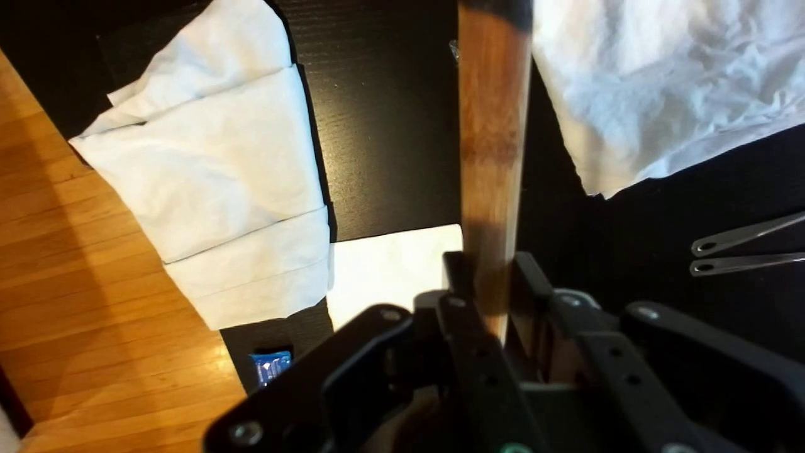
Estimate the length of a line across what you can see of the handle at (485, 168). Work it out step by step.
Real span ≈ 1.9 cm
Opposite edges: (460, 169), (522, 168)
Span in pixels = √((522 - 460)² + (169 - 168)²) = 62 px
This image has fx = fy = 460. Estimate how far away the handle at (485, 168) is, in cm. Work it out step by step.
Distance from the camera = focal length × real span / span in pixels = 460 × 1.9 / 62 = 14.1 cm
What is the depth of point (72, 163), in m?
1.302
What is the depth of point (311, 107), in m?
0.478
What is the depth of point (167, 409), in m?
1.518
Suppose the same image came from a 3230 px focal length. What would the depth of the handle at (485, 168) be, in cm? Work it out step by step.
Distance from the camera = focal length × real span / span in pixels = 3230 × 1.9 / 62 = 99.0 cm
